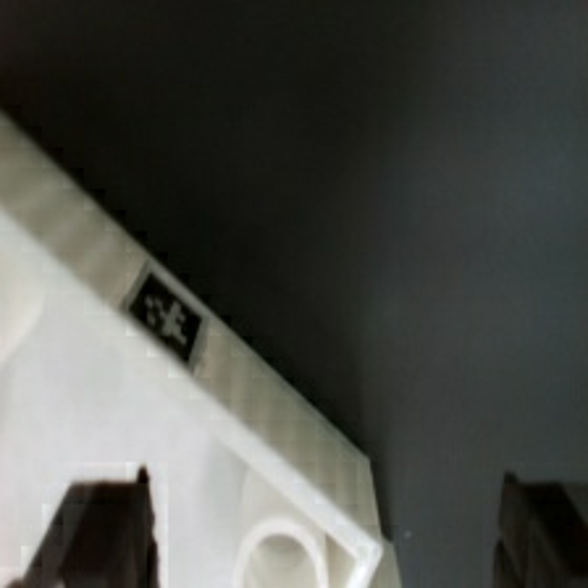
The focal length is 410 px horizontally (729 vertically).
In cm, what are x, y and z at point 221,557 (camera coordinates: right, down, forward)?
(-3.1, 6.2, 16.9)

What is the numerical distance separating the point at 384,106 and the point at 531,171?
53mm

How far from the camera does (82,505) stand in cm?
7.5

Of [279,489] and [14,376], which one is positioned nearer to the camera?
[279,489]

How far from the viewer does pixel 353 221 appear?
0.482ft

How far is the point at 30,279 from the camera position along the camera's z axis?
0.144 m

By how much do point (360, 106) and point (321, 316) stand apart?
0.045 metres

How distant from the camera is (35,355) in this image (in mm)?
152

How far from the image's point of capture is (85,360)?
0.153m

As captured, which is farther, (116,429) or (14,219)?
(116,429)

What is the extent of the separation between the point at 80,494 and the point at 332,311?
0.094 meters

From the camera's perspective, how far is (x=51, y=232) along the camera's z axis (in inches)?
4.99

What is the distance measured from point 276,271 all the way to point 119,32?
0.068 meters

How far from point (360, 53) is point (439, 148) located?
33 mm

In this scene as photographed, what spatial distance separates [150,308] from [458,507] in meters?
0.128

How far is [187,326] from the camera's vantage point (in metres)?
0.140

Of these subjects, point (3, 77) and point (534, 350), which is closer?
point (3, 77)

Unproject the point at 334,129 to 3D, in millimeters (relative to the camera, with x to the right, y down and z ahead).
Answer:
(12, -30, 141)

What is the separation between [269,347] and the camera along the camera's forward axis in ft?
0.511

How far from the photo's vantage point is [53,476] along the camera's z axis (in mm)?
161

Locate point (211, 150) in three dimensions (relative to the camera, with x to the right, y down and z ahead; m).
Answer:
(-0.030, -0.027, 0.142)
